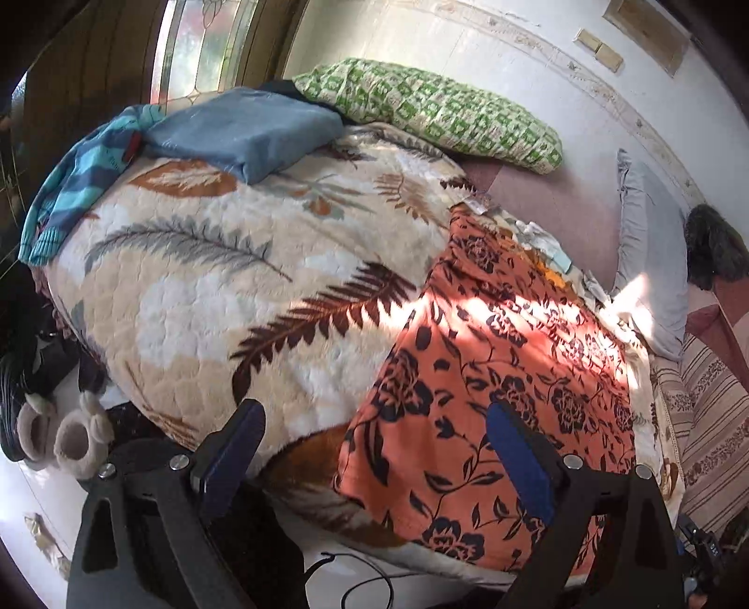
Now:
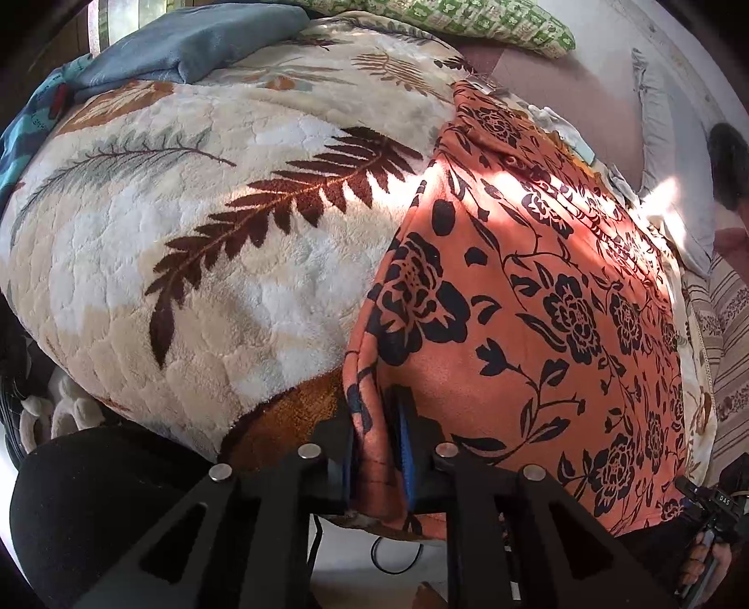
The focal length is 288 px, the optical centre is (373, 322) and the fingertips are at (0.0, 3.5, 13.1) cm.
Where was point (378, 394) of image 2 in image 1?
[365, 437]
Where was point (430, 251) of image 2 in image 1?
[412, 360]
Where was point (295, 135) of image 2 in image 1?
[332, 264]
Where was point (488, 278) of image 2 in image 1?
[448, 378]
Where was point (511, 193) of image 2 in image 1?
[478, 315]
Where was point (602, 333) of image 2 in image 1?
[541, 417]
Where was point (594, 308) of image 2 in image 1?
[536, 399]
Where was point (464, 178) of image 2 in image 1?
[443, 307]
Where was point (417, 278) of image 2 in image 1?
[403, 375]
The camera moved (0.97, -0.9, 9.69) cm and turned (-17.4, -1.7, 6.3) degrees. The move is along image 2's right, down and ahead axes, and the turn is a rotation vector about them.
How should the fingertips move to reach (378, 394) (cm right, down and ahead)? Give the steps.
Match in image 1: (365, 437)
Lens distortion: too large to triangulate
Depth: about 10.9 cm
Right of the camera = (x - centre x) * depth / focal length = (378 - 373) * 10.9 / 288 = 0.2 cm
Down from the camera = (y - centre y) * depth / focal length = (394 - 322) * 10.9 / 288 = 2.7 cm
Offset = (right, down, depth) - fingertips = (0.2, 2.7, 10.9) - (0.0, 3.5, 13.1) = (0.2, -0.8, -2.2) cm
Between the fingers? maybe
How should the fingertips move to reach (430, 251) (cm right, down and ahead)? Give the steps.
Match in image 1: (412, 360)
Lens distortion: too large to triangulate
Depth: about 15.1 cm
Right of the camera: about 3.1 cm
Down from the camera: about -3.9 cm
Offset = (right, down, depth) - fingertips = (3.1, -3.9, 15.1) - (0.0, 3.5, 13.1) = (3.1, -7.4, 2.0) cm
Between the fingers? no
